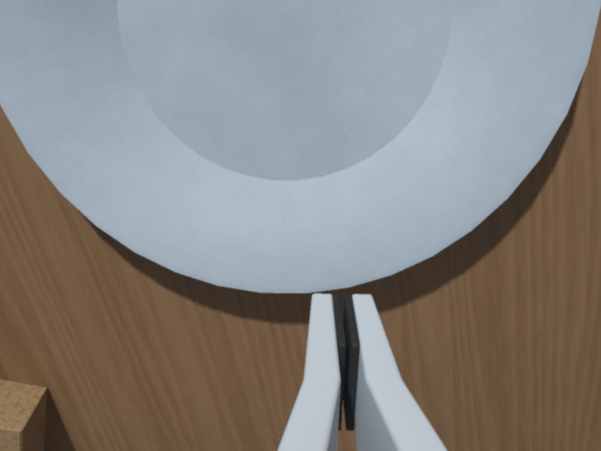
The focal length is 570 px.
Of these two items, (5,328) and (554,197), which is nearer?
(554,197)

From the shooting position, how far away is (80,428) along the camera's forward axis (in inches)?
10.83

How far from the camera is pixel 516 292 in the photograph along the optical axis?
0.788 feet

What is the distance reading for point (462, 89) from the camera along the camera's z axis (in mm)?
195

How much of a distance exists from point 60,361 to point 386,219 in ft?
0.525

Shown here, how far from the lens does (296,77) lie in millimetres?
197

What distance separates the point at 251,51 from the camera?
0.634 ft

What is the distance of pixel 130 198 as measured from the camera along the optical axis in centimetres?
20.7

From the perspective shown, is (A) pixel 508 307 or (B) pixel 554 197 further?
(A) pixel 508 307

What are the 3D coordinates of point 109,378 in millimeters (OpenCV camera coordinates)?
(-88, 70, 261)

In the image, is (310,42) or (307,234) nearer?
(310,42)

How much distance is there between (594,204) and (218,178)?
14.5 cm

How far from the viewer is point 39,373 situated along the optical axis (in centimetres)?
26.0

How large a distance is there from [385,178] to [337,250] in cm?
3.2

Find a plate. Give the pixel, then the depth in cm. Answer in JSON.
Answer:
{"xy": [285, 122], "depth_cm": 20.4}

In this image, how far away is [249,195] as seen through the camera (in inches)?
8.41

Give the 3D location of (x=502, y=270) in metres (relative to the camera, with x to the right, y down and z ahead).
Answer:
(0.083, 0.018, 0.235)

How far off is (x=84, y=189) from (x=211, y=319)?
7.9cm
